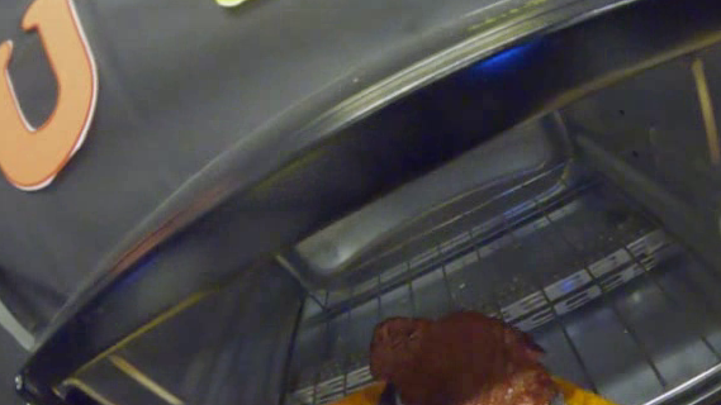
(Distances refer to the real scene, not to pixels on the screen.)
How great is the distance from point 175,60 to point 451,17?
13.00 inches

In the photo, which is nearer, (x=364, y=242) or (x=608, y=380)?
(x=608, y=380)

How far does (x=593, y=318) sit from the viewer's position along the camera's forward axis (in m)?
0.157

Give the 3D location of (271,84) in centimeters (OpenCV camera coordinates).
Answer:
(-10.7, -15.1, 43.8)

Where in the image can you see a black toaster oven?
(463, 82)

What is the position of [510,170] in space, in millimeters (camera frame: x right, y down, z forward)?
(110, -29, 289)

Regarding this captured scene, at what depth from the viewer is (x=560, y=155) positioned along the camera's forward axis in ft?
0.897

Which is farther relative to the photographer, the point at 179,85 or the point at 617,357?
the point at 179,85

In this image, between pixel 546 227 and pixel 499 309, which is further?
pixel 546 227

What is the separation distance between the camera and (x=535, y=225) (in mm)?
243

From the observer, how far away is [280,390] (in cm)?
21.1

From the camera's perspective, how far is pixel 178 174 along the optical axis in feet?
1.552

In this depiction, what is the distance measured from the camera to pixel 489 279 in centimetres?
22.4

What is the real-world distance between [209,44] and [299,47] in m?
0.116

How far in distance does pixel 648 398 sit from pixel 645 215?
4.80 inches

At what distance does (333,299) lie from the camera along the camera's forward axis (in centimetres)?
28.8

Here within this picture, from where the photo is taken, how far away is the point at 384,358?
0.522ft

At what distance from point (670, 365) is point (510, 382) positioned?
6.8 cm
